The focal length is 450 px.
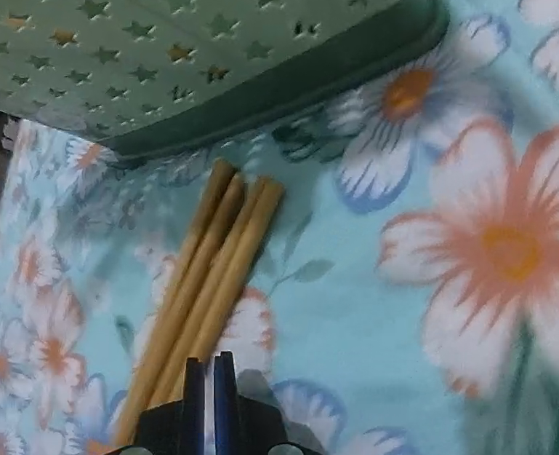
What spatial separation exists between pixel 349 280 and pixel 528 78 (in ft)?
0.24

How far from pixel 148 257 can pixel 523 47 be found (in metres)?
0.15

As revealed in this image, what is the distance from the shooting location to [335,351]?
0.11m

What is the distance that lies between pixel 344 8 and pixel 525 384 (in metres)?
0.11

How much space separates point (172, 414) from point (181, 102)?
0.11 metres

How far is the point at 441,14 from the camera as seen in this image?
124 millimetres

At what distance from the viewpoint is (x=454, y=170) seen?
0.347 feet

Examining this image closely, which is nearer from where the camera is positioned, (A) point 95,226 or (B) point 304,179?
(B) point 304,179

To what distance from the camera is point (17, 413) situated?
0.21 meters

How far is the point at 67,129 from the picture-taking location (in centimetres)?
19.2

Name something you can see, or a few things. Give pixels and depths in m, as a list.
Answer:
- green holder (137,21): 0.116 m
- bundled chopsticks (209,277): 0.143 m

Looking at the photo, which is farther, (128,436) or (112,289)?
(112,289)

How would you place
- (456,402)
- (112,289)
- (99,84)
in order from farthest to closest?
(112,289) → (99,84) → (456,402)

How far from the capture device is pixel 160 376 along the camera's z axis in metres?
0.14

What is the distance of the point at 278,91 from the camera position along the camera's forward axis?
14.7cm

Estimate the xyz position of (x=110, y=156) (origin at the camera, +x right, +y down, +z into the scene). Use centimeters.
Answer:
(-9.2, -4.0, 23.2)

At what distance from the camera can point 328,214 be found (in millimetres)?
127

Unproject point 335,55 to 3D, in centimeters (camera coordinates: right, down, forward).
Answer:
(1.9, -5.3, 13.3)
